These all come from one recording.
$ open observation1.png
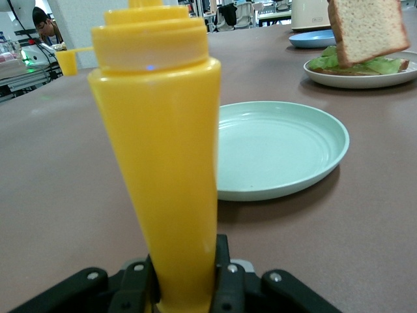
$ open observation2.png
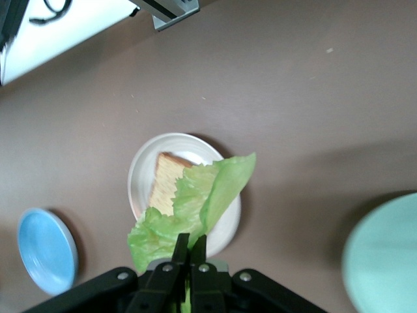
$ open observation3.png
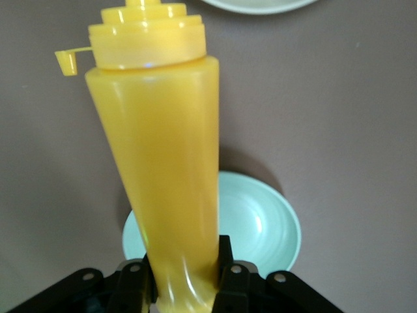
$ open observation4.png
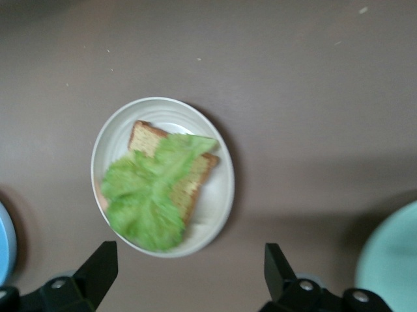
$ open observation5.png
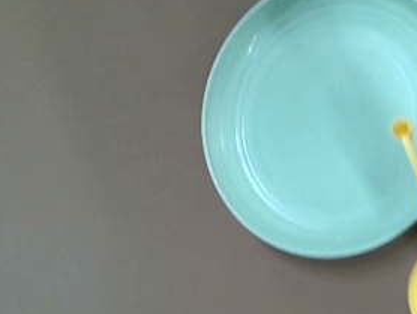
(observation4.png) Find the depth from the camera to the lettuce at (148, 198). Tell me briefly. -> 30.8 centimetres or so.
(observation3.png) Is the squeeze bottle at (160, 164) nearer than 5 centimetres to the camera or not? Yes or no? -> no
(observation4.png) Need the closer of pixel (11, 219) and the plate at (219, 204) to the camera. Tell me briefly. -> The plate at (219, 204) is nearer the lens.
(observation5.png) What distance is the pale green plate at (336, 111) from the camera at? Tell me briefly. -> 41.0 centimetres, roughly.
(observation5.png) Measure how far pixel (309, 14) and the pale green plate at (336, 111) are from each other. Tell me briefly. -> roughly 7.5 centimetres
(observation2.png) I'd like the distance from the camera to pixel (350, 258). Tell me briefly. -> It's 29.7 centimetres away.
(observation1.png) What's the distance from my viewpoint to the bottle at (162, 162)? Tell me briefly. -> Estimated at 7.5 centimetres.
